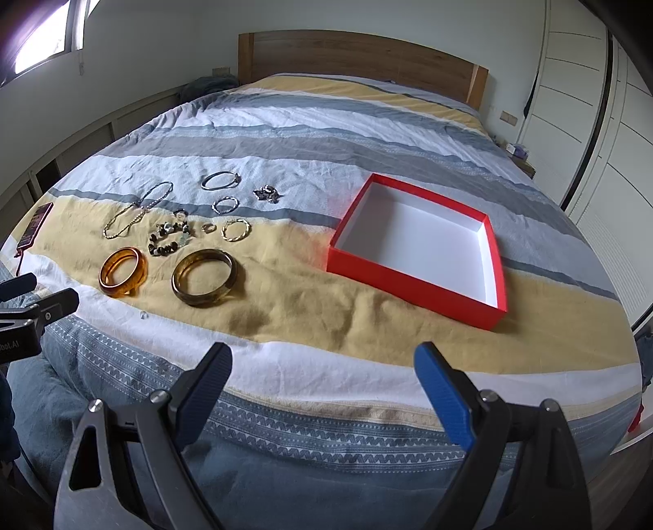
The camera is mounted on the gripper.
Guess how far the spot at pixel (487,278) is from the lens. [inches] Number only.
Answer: 11.0
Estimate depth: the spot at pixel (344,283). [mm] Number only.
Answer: 254
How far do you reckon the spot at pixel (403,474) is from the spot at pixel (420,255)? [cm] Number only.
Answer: 25.2
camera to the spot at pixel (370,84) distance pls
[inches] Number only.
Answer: 45.8
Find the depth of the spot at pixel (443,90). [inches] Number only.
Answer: 50.1
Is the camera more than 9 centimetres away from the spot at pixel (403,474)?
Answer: Yep.
